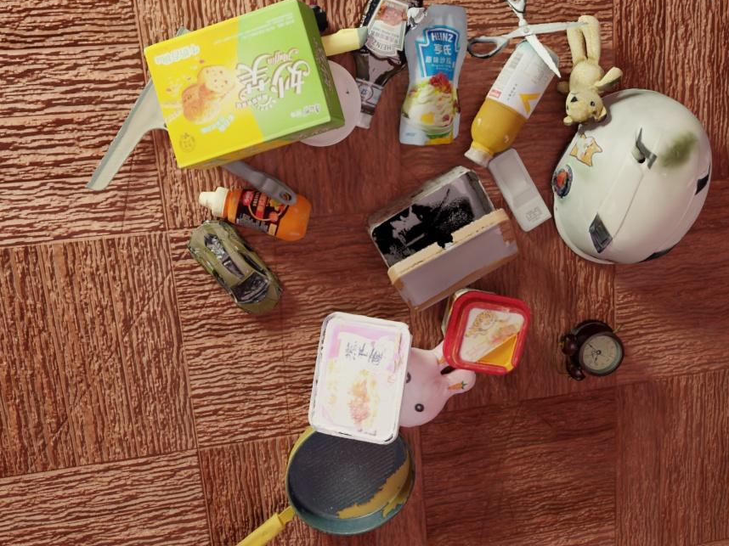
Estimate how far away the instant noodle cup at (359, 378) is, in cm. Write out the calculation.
Endpoints: (368, 316), (348, 438)
Real size ≈ 18.0 cm
Size in pixels = sqrt((368 - 348)^2 + (438 - 316)^2) = 124 px
Focal length ≈ 780 px
Distance from the camera = focal length * real size / size in pixels = 780 * 18.0 / 124 = 113.2 cm
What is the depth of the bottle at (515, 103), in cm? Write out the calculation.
Endpoints: (539, 55), (471, 160)
Real size ≈ 17.8 cm
Size in pixels = sqrt((539 - 471)^2 + (160 - 55)^2) = 125 px
Distance from the camera = focal length * real size / size in pixels = 780 * 17.8 / 125 = 111.1 cm
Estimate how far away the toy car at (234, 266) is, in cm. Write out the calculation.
Endpoints: (199, 225), (274, 307)
Real size ≈ 15.6 cm
Size in pixels = sqrt((274 - 199)^2 + (307 - 225)^2) = 111 px
Distance from the camera = focal length * real size / size in pixels = 780 * 15.6 / 111 = 109.6 cm
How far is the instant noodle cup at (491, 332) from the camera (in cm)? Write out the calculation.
Endpoints: (444, 331), (527, 331)
Real size ≈ 12.2 cm
Size in pixels = 527 - 444 = 83 px
Distance from the camera = focal length * real size / size in pixels = 780 * 12.2 / 83 = 114.7 cm
